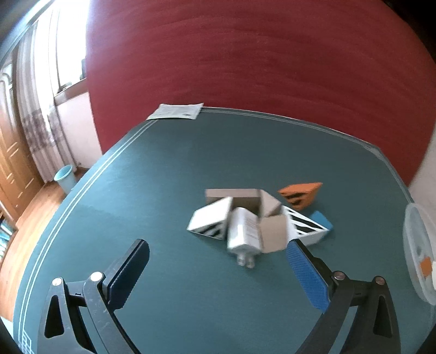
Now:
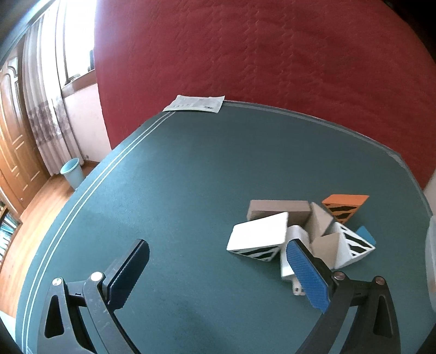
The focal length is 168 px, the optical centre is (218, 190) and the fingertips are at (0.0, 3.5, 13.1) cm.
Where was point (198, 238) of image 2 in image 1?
[167, 222]
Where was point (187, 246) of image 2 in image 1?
[158, 228]
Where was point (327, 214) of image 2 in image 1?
[275, 199]
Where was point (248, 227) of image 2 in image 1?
[203, 211]
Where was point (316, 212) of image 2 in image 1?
[264, 197]
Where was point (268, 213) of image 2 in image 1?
[218, 198]
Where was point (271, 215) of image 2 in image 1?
[219, 199]
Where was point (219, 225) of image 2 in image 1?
[186, 211]
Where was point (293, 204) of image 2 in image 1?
[244, 191]
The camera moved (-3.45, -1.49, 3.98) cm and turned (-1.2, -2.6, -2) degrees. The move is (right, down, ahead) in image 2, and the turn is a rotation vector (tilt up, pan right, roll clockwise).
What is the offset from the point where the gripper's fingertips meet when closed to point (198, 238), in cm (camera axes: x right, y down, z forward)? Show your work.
Same point in image 1: (167, 222)
Lens distortion: too large to triangulate
Depth ≈ 15.6 cm
Right of the camera = (x - centre x) × depth / focal length = (198 - 218) × 15.6 / 168 = -1.9 cm
Down from the camera = (y - centre y) × depth / focal length = (238 - 190) × 15.6 / 168 = 4.5 cm
From the fingertips = (right, down, depth) - fingertips = (-1.9, 4.5, 15.6) - (0.0, 3.5, 13.1) = (-1.9, 1.0, 2.5) cm
If I closed now, would that point be between the fingertips? no
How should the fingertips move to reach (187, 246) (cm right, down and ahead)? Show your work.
Same point in image 1: (158, 228)
Lens distortion: small
Without the rotation = (158, 228) rotated by (1.2, 2.6, 2) degrees = (166, 222)
Disparity in y = 222 - 246 = -24 px
Pixels from centre = 222 - 190 = 32 px
Depth = (focal length × move down - pixels from centre × move ahead) / disparity = (168 × (-1.49) - 32 × 3.98) / (-24) = (-250.32 - 127.36) / (-24) = -377.68 / (-24) = 15.7 cm
Right of the camera ≈ -3.0 cm
Down from the camera ≈ 5.4 cm
From the fingertips = (right, down, depth) - fingertips = (-3.0, 5.4, 15.7) - (0.0, 3.5, 13.1) = (-3.0, 1.9, 2.6) cm
If I closed now, would that point be between the fingertips? no
